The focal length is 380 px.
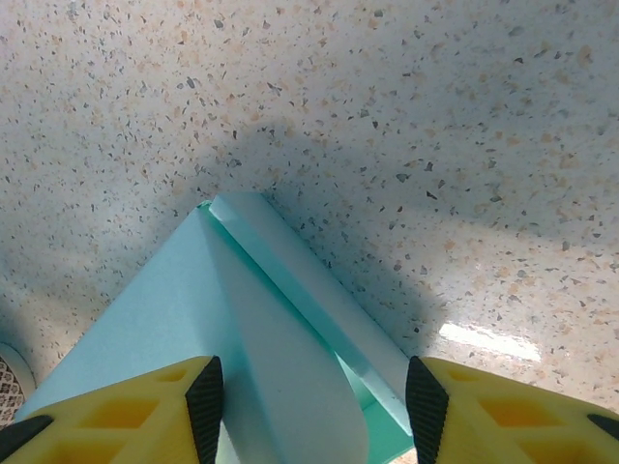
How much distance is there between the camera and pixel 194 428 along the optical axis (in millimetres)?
73

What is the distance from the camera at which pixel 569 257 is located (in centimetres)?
12.2

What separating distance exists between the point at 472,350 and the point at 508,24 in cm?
11.2

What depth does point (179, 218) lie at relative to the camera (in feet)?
0.60

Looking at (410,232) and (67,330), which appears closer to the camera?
(410,232)

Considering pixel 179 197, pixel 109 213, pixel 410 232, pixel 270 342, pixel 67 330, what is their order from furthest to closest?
pixel 67 330, pixel 109 213, pixel 179 197, pixel 410 232, pixel 270 342

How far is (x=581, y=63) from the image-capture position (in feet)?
0.35

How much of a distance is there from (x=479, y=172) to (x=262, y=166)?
0.08 m

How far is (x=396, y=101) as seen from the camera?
0.426 feet

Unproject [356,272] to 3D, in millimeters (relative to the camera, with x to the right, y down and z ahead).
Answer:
(18, 15, 154)

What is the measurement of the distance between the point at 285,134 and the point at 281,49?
0.101 feet

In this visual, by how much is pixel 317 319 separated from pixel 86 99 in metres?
0.16

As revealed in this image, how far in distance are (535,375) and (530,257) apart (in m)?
0.05

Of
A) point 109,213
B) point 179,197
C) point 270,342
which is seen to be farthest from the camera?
point 109,213

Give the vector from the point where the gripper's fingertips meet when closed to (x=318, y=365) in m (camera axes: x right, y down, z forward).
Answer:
(0.001, 0.006, 0.025)

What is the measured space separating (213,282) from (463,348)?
0.10 metres

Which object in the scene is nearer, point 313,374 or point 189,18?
point 313,374

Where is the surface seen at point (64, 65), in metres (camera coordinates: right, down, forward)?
(-0.122, -0.085, 0.186)

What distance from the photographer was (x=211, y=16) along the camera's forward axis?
148 mm

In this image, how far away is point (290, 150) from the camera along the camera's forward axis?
0.495 ft

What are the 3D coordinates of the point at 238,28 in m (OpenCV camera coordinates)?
(-0.028, -0.080, 0.145)

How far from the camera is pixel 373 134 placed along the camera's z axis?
0.446 ft

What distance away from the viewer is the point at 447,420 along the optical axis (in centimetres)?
6.9

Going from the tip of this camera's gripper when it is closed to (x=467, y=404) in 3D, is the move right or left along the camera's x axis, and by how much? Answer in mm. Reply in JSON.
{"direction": "right", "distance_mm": 26}

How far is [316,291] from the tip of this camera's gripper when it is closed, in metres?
0.04

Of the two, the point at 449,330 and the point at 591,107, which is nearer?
the point at 591,107

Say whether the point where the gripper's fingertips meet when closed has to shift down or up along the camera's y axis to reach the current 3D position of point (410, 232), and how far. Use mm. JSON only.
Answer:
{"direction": "up", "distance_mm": 36}
